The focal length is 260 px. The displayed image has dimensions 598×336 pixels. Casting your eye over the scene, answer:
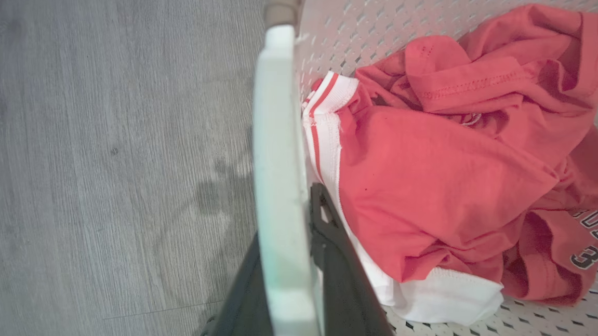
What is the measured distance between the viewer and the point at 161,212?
1.203 feet

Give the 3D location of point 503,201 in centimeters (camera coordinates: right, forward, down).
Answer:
(13.2, 15.8, 2.2)

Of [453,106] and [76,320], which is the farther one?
[76,320]

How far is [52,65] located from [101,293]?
332 millimetres

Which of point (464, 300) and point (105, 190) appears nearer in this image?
point (464, 300)

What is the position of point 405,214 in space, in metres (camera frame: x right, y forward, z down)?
(0.068, 0.161, 0.030)

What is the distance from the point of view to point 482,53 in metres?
0.17

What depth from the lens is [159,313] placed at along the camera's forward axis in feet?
1.24

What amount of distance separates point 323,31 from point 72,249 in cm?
44.9

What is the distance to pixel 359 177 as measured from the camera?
0.15 metres

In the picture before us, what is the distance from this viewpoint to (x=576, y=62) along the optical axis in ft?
0.48

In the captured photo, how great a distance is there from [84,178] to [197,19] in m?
0.27

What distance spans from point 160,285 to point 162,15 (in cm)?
38.6

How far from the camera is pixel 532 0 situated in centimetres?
15.1

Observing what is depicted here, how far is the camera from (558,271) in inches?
6.62

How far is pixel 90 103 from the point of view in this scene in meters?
0.36

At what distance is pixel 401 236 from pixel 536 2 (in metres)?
0.18

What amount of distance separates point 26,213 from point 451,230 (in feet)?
1.71

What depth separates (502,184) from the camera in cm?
15.7

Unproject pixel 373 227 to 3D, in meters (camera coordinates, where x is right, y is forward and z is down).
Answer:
(0.048, 0.163, 0.038)

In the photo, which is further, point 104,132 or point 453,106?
point 104,132
